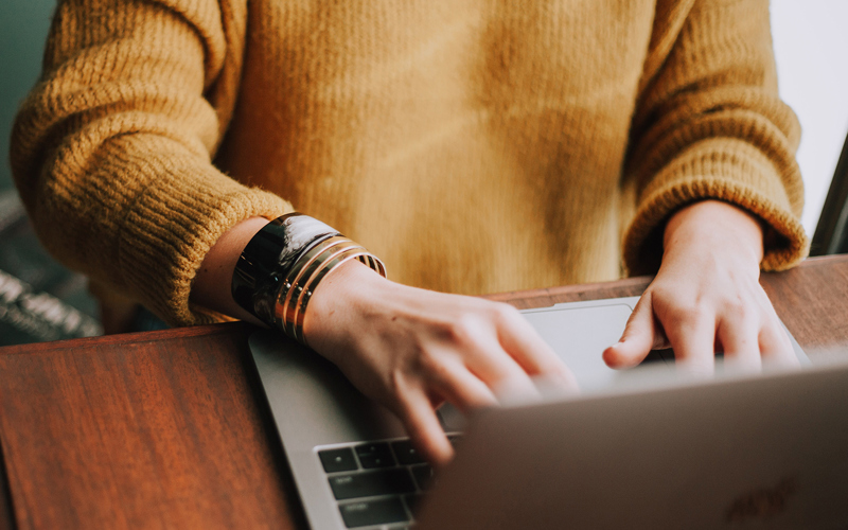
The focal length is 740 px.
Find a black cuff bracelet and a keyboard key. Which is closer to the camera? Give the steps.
Black cuff bracelet: at (290, 269), depth ≈ 40.1 cm
Keyboard key: at (372, 483), depth ≈ 32.9 cm
Depths: 32.9 < 40.1
Closer: keyboard key
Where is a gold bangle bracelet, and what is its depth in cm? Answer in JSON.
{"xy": [311, 280], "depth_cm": 39.8}
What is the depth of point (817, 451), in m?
0.301
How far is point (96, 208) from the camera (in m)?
0.456
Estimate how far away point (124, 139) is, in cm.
47.7
